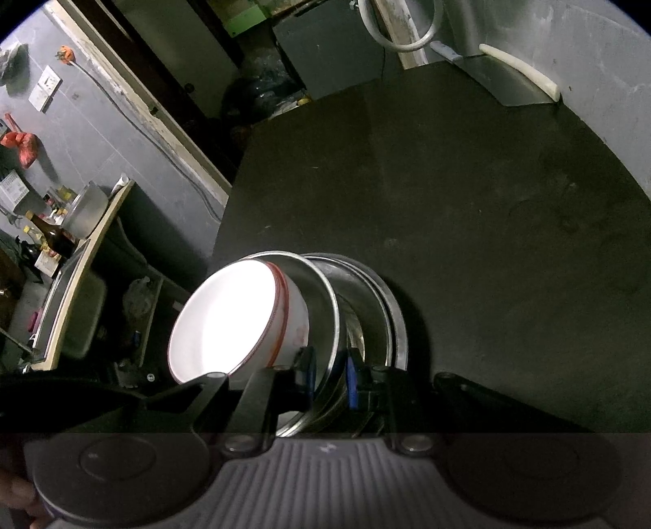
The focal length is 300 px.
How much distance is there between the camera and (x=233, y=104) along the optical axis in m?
1.500

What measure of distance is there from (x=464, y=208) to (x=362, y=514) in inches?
10.24

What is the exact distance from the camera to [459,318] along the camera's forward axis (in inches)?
7.99

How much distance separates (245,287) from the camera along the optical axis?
162mm

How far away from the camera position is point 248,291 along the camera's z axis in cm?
15.9

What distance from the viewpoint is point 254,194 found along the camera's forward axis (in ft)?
1.320

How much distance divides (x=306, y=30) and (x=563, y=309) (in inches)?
44.32

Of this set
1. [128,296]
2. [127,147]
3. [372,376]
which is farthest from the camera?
[128,296]

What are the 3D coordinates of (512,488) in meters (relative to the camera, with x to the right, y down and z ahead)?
(0.032, 0.036, 0.036)

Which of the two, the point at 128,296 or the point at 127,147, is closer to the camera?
the point at 127,147

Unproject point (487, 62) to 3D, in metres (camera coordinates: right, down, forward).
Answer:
(0.259, -0.364, 0.350)

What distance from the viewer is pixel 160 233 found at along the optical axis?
111.5 centimetres

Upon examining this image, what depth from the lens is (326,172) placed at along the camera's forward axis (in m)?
0.356

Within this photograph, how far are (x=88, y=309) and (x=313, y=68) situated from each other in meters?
1.177

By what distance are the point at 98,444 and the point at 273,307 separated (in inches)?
4.04

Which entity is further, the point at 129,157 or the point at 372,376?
the point at 129,157

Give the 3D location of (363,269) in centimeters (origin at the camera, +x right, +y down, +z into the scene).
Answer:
(2.2, -0.9, 20.6)

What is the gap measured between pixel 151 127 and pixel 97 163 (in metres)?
0.294

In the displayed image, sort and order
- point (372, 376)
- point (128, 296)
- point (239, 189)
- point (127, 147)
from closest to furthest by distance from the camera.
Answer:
point (372, 376)
point (239, 189)
point (127, 147)
point (128, 296)

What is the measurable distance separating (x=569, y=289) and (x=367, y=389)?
7.17 inches

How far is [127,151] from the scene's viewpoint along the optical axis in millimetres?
774

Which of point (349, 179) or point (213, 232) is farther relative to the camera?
point (213, 232)

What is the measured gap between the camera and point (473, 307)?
20.2 centimetres
